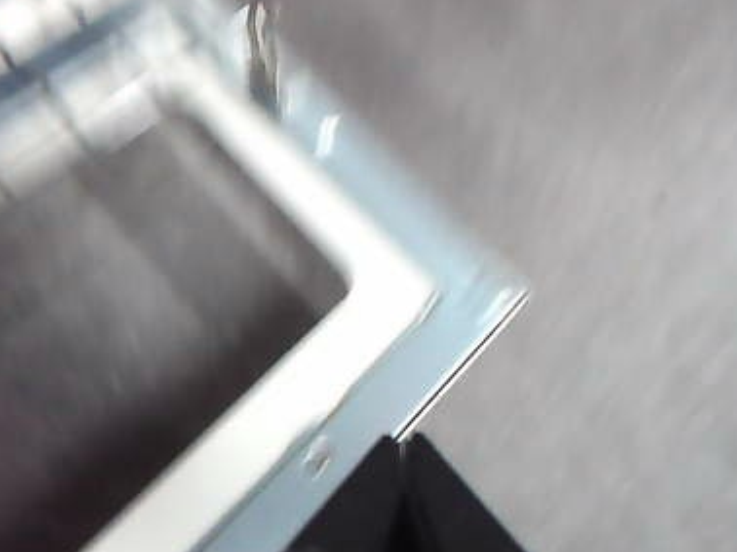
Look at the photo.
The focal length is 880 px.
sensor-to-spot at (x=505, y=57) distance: 39.0 centimeters
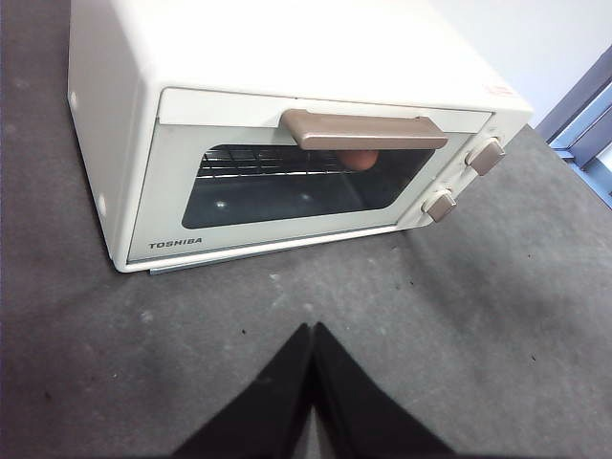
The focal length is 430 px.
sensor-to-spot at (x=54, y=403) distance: 28.6 centimeters
